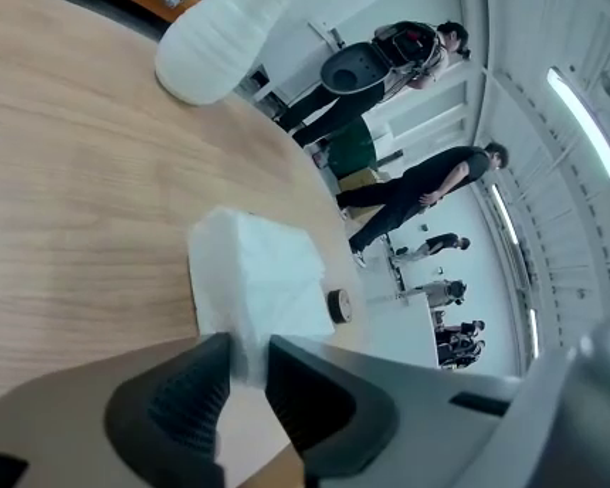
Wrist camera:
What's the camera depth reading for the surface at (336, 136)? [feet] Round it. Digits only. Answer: 8
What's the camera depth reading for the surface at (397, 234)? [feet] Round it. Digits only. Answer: 18
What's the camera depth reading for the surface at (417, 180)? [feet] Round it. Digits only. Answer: 6
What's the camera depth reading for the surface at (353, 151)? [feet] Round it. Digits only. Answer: 8
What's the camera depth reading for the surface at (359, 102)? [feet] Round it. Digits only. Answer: 5
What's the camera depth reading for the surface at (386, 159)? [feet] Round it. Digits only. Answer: 14
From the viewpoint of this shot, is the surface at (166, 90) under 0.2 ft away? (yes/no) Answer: No.
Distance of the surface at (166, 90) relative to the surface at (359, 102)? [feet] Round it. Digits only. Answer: 5
